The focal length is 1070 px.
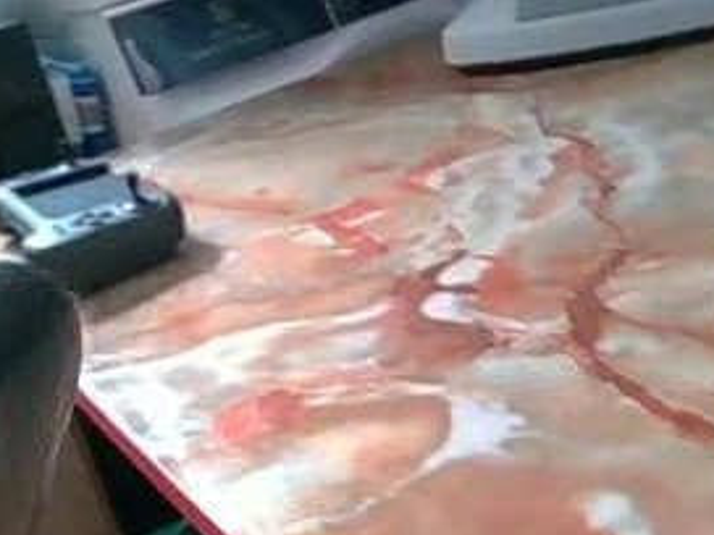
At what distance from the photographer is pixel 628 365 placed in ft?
1.27

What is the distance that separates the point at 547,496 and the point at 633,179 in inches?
10.43

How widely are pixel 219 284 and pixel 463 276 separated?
13.8cm

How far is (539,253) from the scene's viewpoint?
0.50m

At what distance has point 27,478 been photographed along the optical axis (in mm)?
89

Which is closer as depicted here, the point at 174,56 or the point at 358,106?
the point at 358,106

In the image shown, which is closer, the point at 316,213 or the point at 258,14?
the point at 316,213

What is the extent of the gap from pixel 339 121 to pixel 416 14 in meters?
0.39

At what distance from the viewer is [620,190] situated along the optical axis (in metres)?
0.54

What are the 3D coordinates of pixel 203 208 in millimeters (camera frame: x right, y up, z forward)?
(-99, 38, 688)

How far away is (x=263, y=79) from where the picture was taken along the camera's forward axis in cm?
107.5

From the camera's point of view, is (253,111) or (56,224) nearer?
(56,224)

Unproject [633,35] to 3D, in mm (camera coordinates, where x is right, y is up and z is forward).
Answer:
(199, 167, 774)

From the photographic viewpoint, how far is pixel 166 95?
1036mm

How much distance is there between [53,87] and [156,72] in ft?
0.42

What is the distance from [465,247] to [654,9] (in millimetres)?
337

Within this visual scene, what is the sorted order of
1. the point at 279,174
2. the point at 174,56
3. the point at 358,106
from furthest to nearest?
1. the point at 174,56
2. the point at 358,106
3. the point at 279,174

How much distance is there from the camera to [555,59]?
0.81 metres

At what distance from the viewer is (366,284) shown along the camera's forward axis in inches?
20.12

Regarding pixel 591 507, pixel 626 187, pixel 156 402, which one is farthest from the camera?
pixel 626 187

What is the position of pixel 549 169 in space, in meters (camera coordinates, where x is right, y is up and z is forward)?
(0.107, 0.055, 0.595)

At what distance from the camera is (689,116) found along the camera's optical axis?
62.2cm
